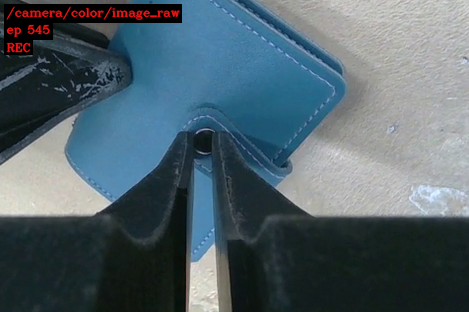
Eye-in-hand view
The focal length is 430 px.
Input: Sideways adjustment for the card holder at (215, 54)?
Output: 0.4 cm to the right
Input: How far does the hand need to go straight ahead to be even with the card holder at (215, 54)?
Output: Around 1.8 cm
